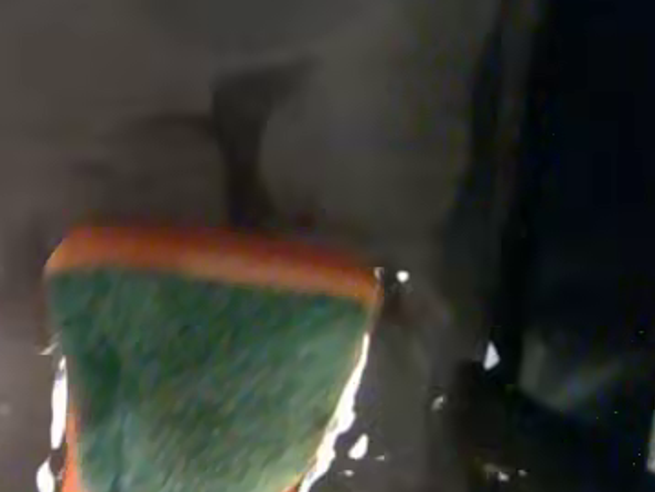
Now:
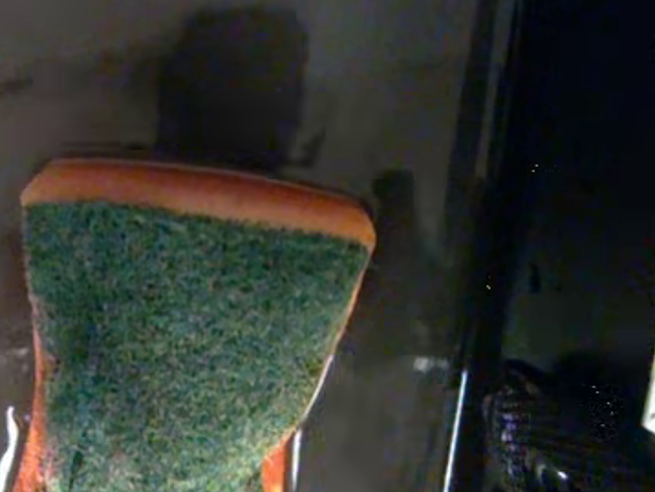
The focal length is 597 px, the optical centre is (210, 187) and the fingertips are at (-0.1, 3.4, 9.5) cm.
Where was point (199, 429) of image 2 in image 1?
[216, 482]
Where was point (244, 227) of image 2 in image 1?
[252, 291]
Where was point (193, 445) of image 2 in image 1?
out of view
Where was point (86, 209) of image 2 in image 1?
[105, 277]
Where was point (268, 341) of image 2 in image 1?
[277, 398]
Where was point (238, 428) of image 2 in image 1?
[252, 481]
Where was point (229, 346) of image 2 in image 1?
[242, 403]
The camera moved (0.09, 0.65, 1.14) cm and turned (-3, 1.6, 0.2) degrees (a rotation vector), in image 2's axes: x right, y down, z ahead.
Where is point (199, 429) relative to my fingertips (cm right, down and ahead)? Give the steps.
Match in image 1: (216, 482)
Lens distortion: small, but there's too little parallax to triangulate reliably
Estimated depth ≈ 9.3 cm
Right of the camera = (x − centre x) × depth / focal length = (199 − 210) × 9.3 / 597 = -0.2 cm
Down from the camera = (y − centre y) × depth / focal length = (429 − 187) × 9.3 / 597 = 3.8 cm
Offset = (right, down, depth) − fingertips = (-0.2, 3.8, 9.3) − (-0.1, 3.4, 9.5) = (-0.1, 0.4, -0.2) cm
Would the fingertips close on that exact spot? yes
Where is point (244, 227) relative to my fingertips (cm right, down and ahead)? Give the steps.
Match in image 1: (252, 291)
Lens distortion: small
Without the rotation = (252, 291) rotated by (3, -1.6, -0.2) degrees = (235, 259)
Shift in y = 259 − 227 = 32 px
Pixels from centre = 259 − 187 = 72 px
Depth = (focal length × move down − pixels from centre × move ahead) / shift = (597 × 0.65 − 72 × 1.14) / 32 = (388.05 − 82.08) / 32 = 305.97 / 32 = 9.6 cm
Right of the camera = (x − centre x) × depth / focal length = (244 − 210) × 9.6 / 597 = 0.5 cm
Down from the camera = (y − centre y) × depth / focal length = (227 − 187) × 9.6 / 597 = 0.6 cm
Offset = (right, down, depth) − fingertips = (0.5, 0.6, 9.6) − (-0.1, 3.4, 9.5) = (0.6, -2.8, 0.1) cm
Would the fingertips close on that exact spot? no
